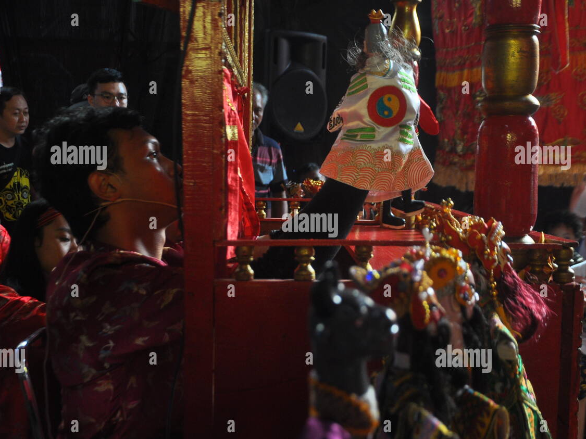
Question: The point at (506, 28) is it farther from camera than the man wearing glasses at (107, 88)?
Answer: No.

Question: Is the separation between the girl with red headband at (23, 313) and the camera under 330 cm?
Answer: Yes.

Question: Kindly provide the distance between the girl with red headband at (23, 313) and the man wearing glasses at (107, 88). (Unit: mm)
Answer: ~1317 mm.

